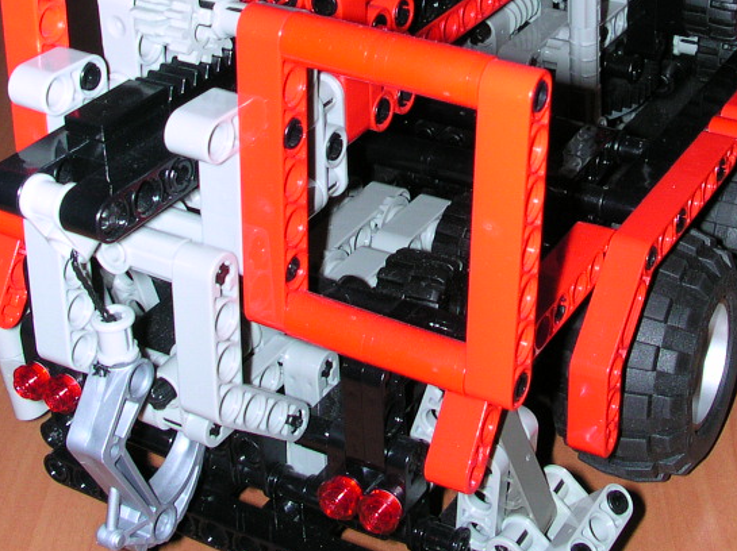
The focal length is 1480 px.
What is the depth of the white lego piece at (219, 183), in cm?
23.8
